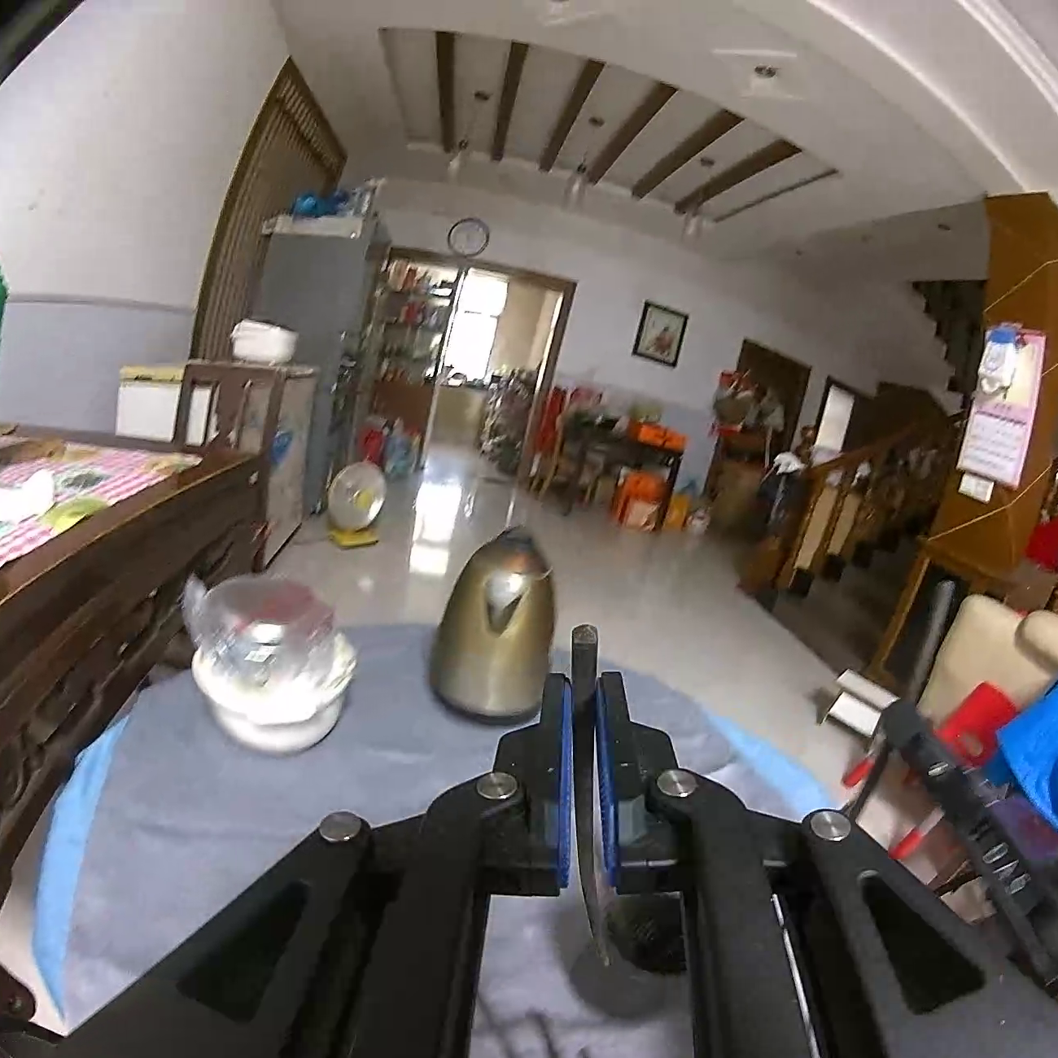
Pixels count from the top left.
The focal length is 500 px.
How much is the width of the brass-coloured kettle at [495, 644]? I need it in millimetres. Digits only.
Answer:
132
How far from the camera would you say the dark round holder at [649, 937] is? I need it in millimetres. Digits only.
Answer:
285
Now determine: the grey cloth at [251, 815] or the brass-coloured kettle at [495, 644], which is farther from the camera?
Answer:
brass-coloured kettle
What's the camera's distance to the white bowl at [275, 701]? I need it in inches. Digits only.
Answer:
15.5
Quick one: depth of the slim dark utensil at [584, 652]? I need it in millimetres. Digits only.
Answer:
126
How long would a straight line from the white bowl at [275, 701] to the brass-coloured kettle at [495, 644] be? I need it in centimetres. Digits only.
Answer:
25.2
